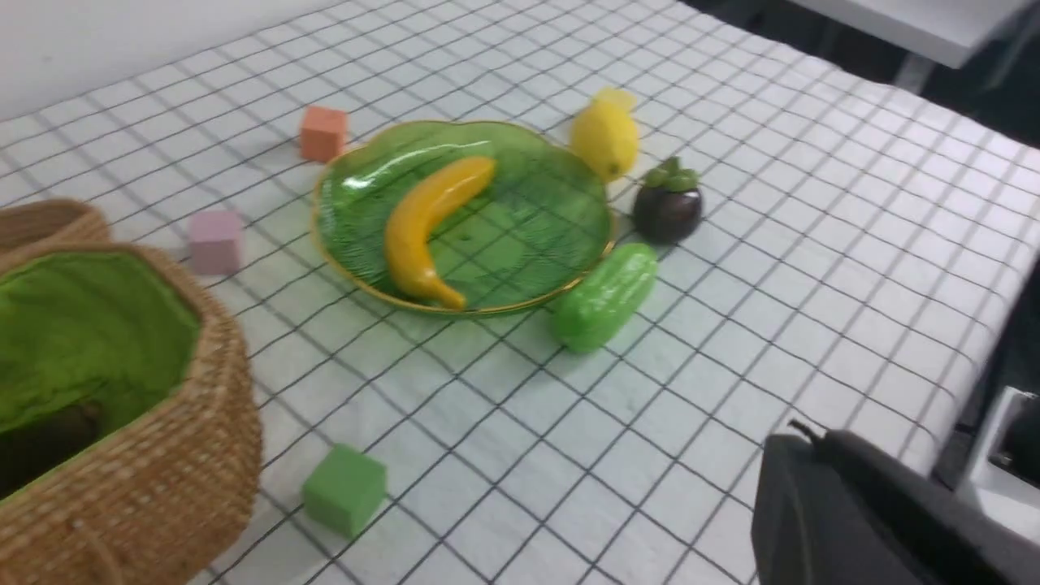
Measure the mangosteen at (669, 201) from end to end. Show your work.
Real size ≈ 7.0 cm
Edge pixels: (642, 236), (695, 171)
Size in pixels = √((695 − 642)² + (236 − 171)²) = 84 px
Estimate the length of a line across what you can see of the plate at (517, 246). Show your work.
Real size ≈ 24.6 cm
Edge pixels: (313, 216), (613, 220)
Size in pixels = √((613 − 313)² + (220 − 216)²) = 300 px
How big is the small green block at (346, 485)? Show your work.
Real size ≈ 4.6 cm
Edge pixels: (323, 524), (365, 455)
Size in pixels = √((365 − 323)² + (524 − 455)²) = 81 px
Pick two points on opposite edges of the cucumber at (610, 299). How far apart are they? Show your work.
Real size ≈ 4.6 cm
Edge pixels: (587, 276), (629, 318)
Size in pixels = √((629 − 587)² + (318 − 276)²) = 59 px
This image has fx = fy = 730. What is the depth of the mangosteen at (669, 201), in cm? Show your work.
Depth = focal length × real size ÷ size in pixels = 730 × 7.0 ÷ 84 = 60.8 cm
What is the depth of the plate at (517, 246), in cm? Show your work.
Depth = focal length × real size ÷ size in pixels = 730 × 24.6 ÷ 300 = 59.9 cm
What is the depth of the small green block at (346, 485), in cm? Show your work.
Depth = focal length × real size ÷ size in pixels = 730 × 4.6 ÷ 81 = 41.5 cm
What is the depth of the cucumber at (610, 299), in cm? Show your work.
Depth = focal length × real size ÷ size in pixels = 730 × 4.6 ÷ 59 = 56.9 cm
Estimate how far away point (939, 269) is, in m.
0.664
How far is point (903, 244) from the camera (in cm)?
68.5
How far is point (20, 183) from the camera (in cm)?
62.8
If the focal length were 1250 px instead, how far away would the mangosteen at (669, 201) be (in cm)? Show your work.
Depth = focal length × real size ÷ size in pixels = 1250 × 7.0 ÷ 84 = 104.2 cm
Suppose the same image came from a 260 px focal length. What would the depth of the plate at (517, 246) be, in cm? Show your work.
Depth = focal length × real size ÷ size in pixels = 260 × 24.6 ÷ 300 = 21.3 cm
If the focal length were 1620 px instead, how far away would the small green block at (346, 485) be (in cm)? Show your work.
Depth = focal length × real size ÷ size in pixels = 1620 × 4.6 ÷ 81 = 92.0 cm
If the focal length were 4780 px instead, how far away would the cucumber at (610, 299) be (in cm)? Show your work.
Depth = focal length × real size ÷ size in pixels = 4780 × 4.6 ÷ 59 = 372.7 cm
